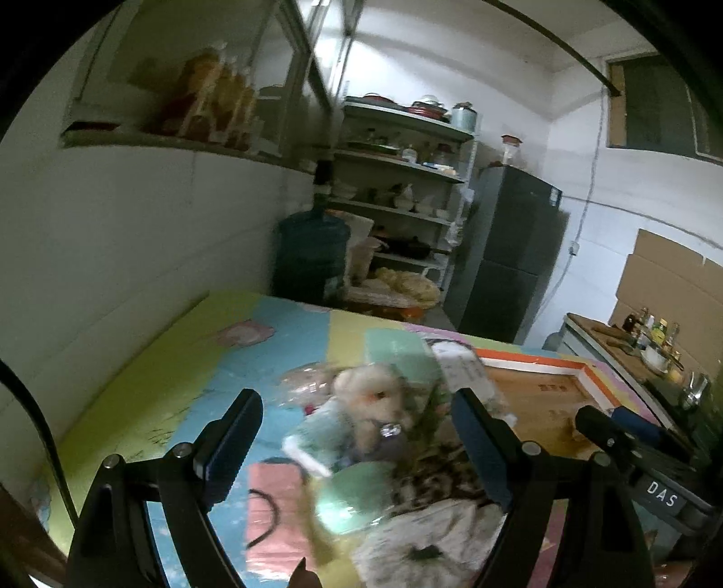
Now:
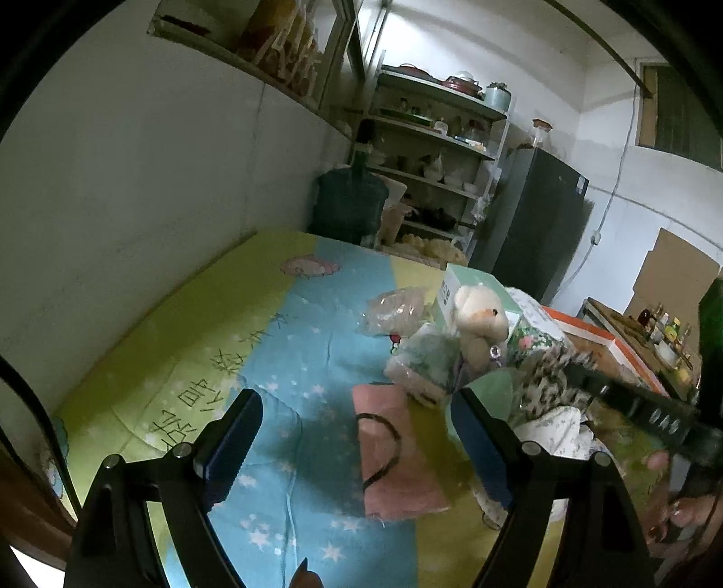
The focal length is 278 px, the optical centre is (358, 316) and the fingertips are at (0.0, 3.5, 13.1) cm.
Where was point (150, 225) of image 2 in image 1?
[93, 314]
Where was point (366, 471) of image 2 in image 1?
[249, 536]
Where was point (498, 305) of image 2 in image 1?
[388, 386]
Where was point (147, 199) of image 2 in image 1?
[86, 294]
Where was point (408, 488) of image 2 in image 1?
[281, 554]
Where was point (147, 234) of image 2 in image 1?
[91, 323]
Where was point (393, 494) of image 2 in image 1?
[269, 555]
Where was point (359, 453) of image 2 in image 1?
[247, 521]
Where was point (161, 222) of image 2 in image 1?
[103, 309]
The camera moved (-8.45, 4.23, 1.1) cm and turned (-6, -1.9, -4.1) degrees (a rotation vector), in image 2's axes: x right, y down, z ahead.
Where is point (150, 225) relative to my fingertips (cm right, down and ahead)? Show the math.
Same point in image 1: (93, 314)
Lens distortion: too large to triangulate
Depth ≈ 19.4 cm
Right of the camera ≈ -19.3 cm
Down from the camera ≈ -8.4 cm
From the fingertips = (right, down, depth) − fingertips = (-19.3, -8.4, 19.4) − (0.0, 3.5, 13.1) = (-19.3, -11.9, 6.3) cm
Would the fingertips close on that exact spot? no
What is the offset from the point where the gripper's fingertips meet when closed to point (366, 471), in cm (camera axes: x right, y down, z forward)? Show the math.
Same point in image 1: (249, 536)
Lens distortion: too large to triangulate
Depth ≈ 14.2 cm
Right of the camera ≈ 0.4 cm
Down from the camera ≈ 8.9 cm
From the fingertips = (right, down, depth) − fingertips = (0.4, 8.9, 14.2) − (0.0, 3.5, 13.1) = (0.4, 5.4, 1.1) cm
Would the fingertips close on that exact spot? no
